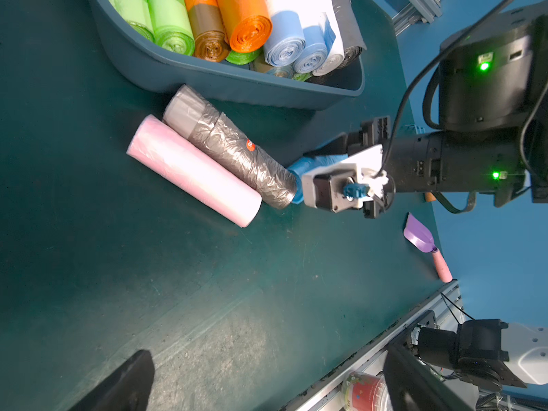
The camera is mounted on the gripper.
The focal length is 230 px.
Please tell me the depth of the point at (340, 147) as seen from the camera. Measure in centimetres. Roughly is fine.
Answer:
27 cm
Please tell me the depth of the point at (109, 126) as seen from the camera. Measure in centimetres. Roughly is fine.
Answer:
20 cm
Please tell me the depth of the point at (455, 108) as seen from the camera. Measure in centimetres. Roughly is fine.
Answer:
19 cm
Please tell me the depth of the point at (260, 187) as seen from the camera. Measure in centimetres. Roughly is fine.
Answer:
25 cm
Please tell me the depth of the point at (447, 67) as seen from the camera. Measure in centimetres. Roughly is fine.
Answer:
18 cm
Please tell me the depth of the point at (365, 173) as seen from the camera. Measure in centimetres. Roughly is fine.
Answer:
22 cm
